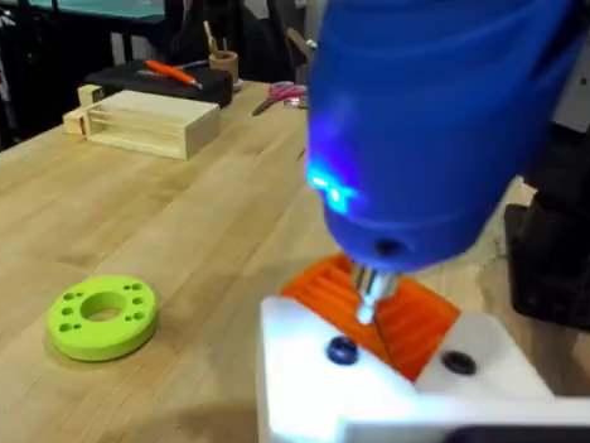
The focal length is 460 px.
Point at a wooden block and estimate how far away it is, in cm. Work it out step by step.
Position in the image: (158, 125)
Endpoints: (86, 114), (217, 134)
Span in the image = sqrt((217 - 86)^2 + (134 - 114)^2) = 133 px
Physical span: about 21.1 cm
Depth = focal length * physical span / span in the image = 460 * 21.1 / 133 = 73.0 cm
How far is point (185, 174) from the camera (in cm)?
64.0
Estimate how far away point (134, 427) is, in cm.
31.5
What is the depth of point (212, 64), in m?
0.923
